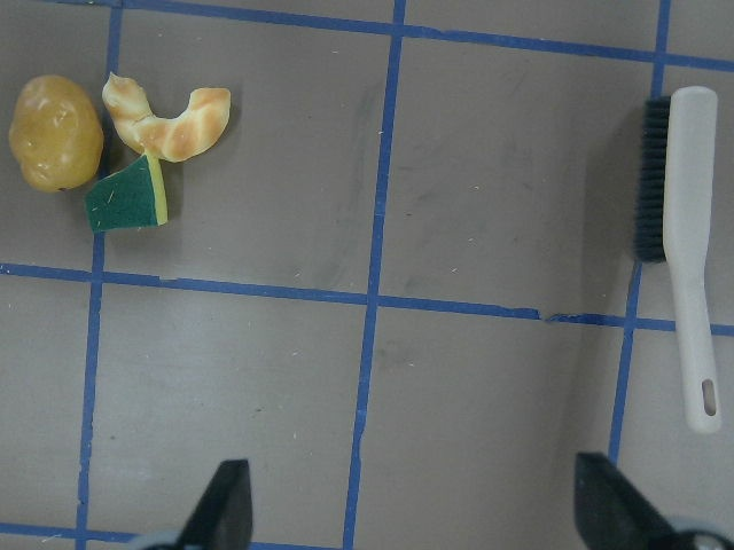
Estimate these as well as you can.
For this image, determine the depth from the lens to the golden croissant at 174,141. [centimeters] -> 43.9 cm
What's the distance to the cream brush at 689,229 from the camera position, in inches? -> 17.1 in
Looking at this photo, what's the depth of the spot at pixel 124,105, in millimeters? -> 435 mm
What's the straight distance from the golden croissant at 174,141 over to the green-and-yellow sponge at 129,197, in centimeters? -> 5.9 cm
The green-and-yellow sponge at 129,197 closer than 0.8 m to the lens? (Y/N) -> Y
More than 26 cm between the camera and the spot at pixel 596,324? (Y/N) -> Y
